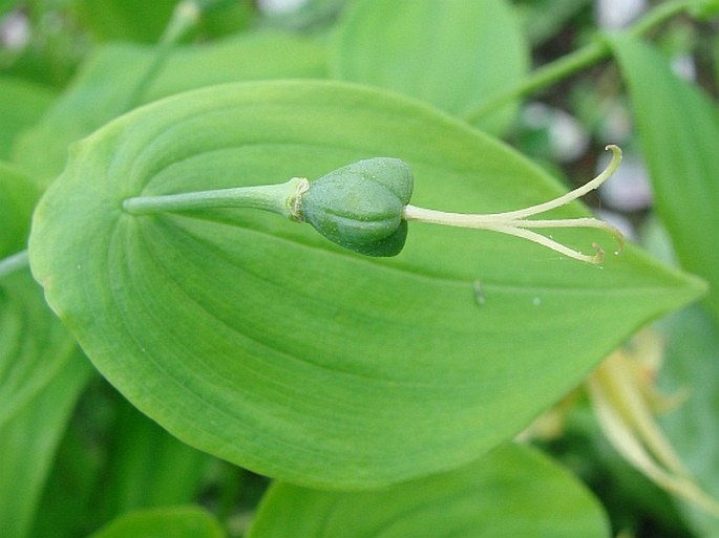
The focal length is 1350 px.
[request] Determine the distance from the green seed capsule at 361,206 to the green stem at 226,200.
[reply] About 1.8 centimeters.
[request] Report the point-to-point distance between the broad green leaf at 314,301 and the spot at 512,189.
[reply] About 3.2 centimeters.
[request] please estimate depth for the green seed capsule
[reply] About 13.7 centimeters.
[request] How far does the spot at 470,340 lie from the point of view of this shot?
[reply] About 17.0 centimeters.
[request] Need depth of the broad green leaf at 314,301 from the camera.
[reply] About 16.5 centimeters.
